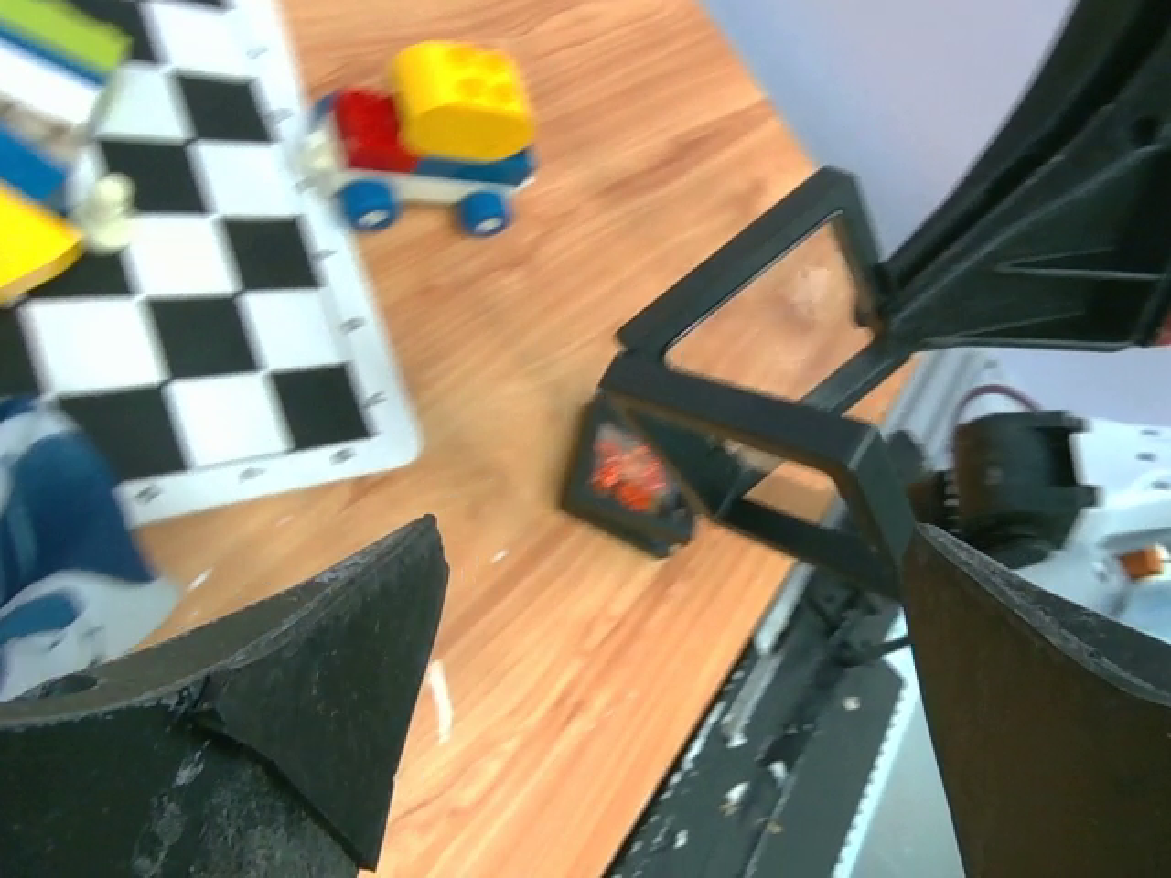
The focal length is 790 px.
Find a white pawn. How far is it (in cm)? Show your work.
Location: (103, 211)
Edges: (103, 176), (103, 251)
Size in pixels = 251 - 176 = 75 px
Physical size ≈ 2.9 cm
Depth = focal length × physical size / size in pixels = 790 × 2.9 / 75 = 30.5 cm
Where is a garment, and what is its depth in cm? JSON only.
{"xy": [28, 593], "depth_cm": 21.9}
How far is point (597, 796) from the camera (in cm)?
36.7
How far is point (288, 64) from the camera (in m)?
0.39
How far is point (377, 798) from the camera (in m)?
0.12
